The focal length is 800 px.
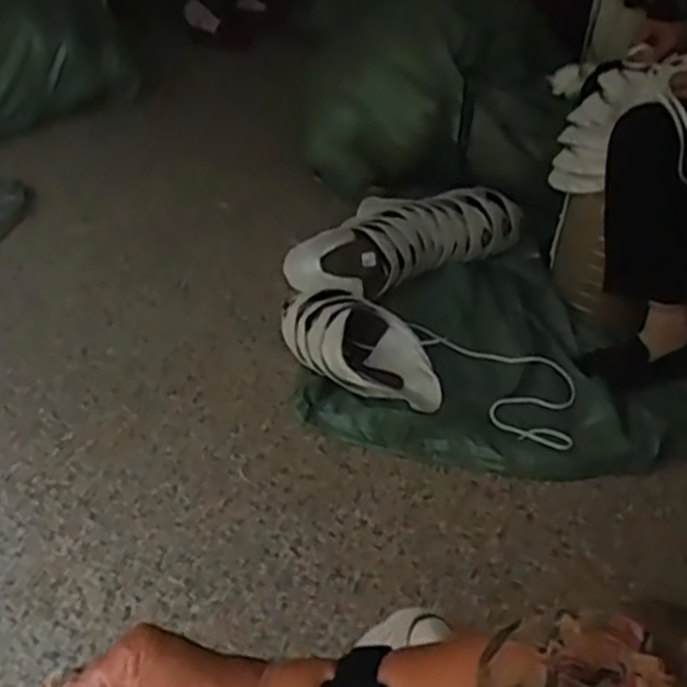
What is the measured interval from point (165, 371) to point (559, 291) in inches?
28.94

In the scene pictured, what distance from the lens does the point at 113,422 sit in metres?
1.29

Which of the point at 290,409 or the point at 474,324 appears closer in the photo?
the point at 290,409

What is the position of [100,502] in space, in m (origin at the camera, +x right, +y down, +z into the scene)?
(-0.346, 0.227, 1.153)

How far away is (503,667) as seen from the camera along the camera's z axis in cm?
35.3

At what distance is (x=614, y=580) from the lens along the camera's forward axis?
107.4 cm

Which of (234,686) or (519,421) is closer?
(234,686)

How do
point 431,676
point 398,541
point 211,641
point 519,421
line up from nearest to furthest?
point 431,676 < point 211,641 < point 398,541 < point 519,421

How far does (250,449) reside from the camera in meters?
1.24

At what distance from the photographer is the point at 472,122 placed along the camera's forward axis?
1785mm

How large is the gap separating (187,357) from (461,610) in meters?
0.66

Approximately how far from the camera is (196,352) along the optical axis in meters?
1.43

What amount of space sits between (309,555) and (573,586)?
35.6cm

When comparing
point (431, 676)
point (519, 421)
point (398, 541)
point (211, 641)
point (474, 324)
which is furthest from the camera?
point (474, 324)

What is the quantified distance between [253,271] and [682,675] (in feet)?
4.48

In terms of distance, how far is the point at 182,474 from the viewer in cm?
119.4

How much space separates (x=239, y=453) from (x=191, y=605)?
10.76 inches

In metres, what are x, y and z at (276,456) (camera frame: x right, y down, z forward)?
(-0.101, 0.173, 1.228)

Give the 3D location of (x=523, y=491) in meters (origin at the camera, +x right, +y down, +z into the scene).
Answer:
(0.266, 0.220, 1.183)

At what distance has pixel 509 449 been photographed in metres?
1.24

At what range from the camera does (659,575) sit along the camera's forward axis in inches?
42.94

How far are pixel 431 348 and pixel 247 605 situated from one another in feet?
1.91

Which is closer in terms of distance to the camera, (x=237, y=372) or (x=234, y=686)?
(x=234, y=686)
